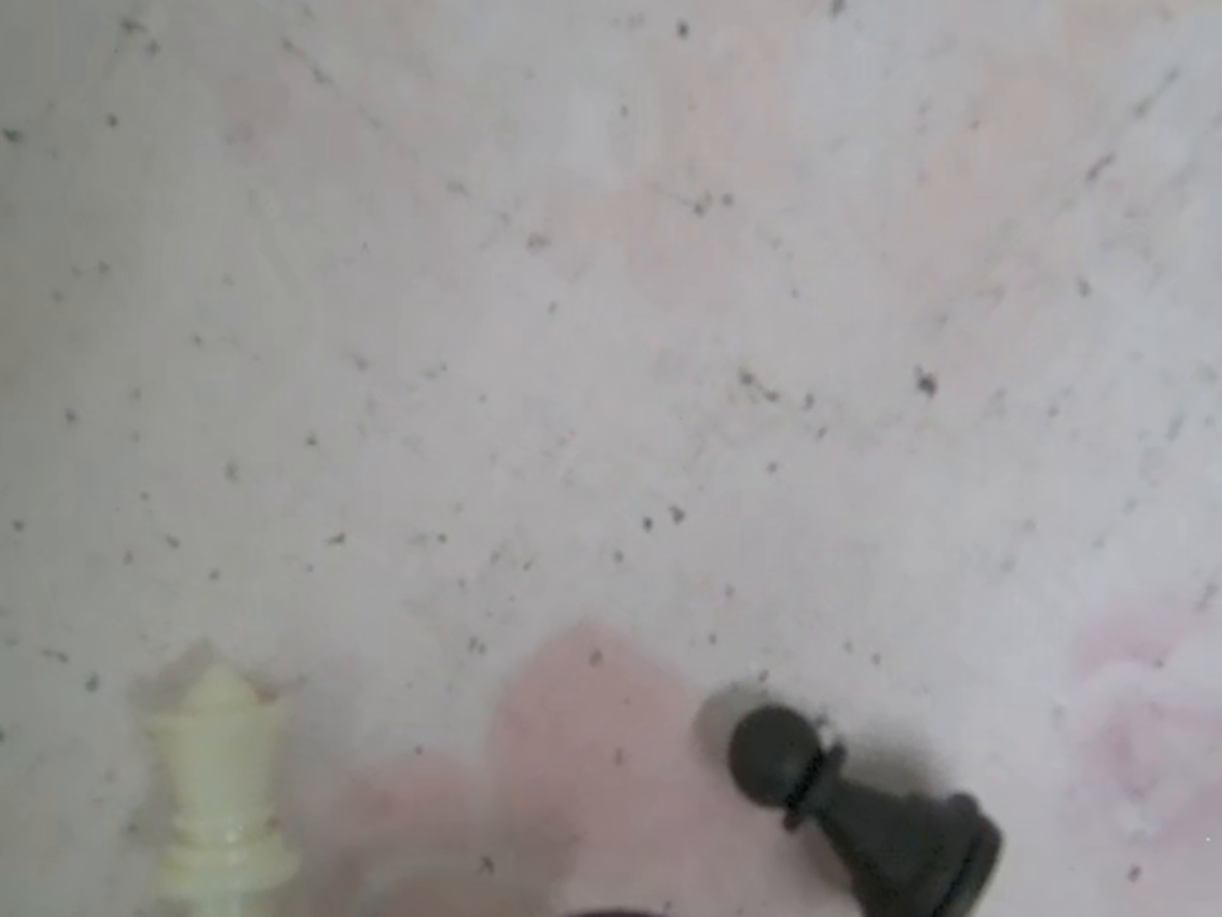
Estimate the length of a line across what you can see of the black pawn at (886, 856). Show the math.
Physical size ≈ 2.4 cm
Edges: (730, 777), (977, 902)
Size in pixels = √((977 − 730)² + (902 − 777)²) = 277 px
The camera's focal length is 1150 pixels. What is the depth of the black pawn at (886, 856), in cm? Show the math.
Distance from the camera = focal length × physical size / size in pixels = 1150 × 2.4 / 277 = 10.0 cm
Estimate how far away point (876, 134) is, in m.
0.11
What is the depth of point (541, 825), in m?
0.11
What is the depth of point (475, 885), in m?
0.11
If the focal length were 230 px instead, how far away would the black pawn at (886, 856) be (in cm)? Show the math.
Distance from the camera = focal length × physical size / size in pixels = 230 × 2.4 / 277 = 2.0 cm
